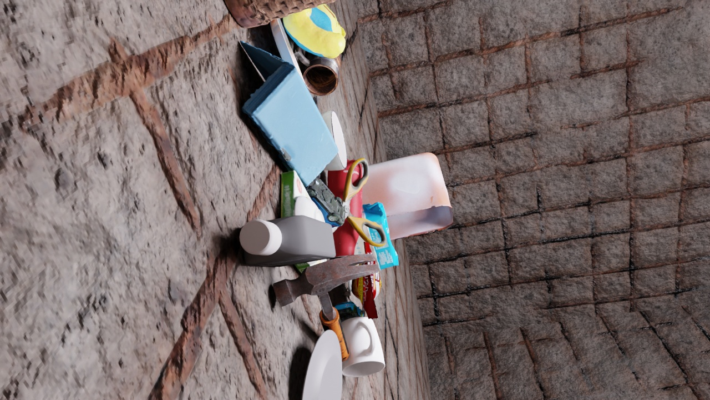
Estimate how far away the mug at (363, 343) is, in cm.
93.6
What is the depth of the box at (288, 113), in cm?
76.9
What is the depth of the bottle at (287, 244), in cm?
59.8
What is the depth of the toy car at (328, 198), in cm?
89.8
